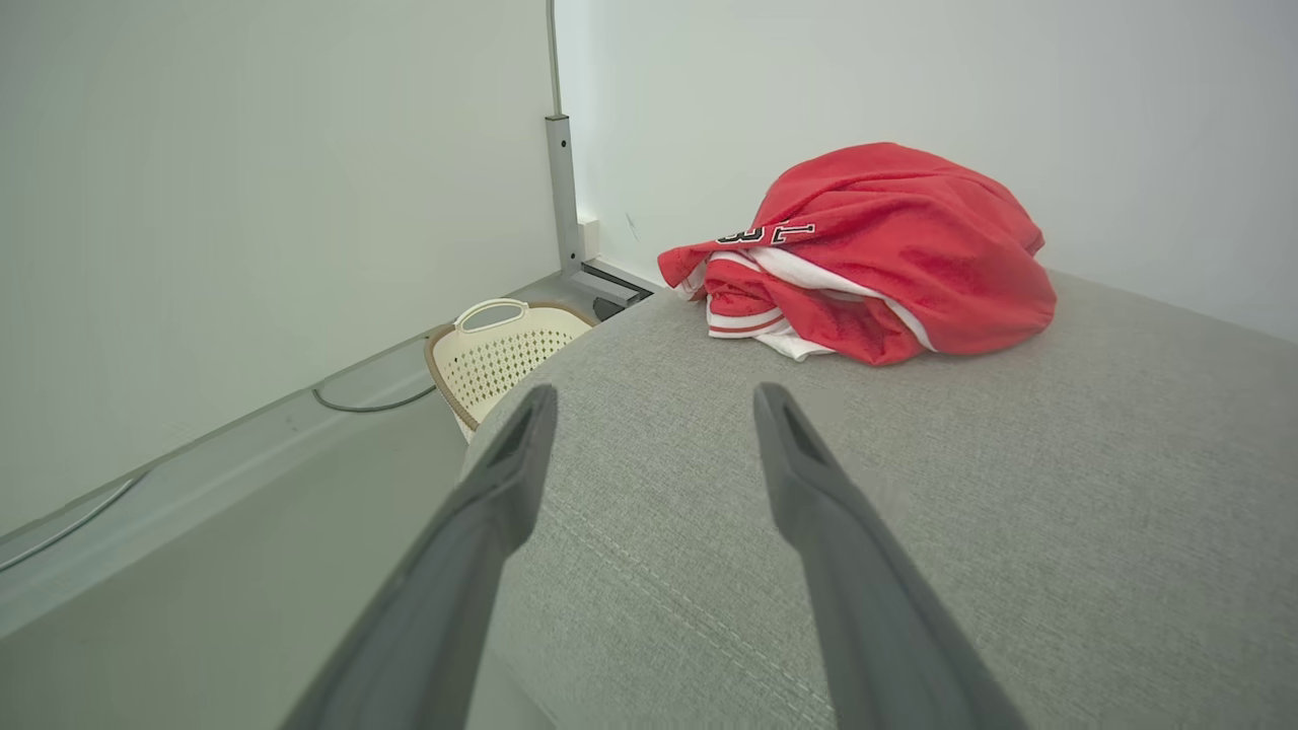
> Do you know how wide the garment is?
The true width of the garment is 27 cm.
> Report the depth value at the basket.
The basket is at a depth of 82 cm.
> So how far away from us is the garment in this picture?
From where the picture was taken, the garment is about 29 cm away.
> How far is the garment away from the basket?
The garment and the basket are 65 cm apart.
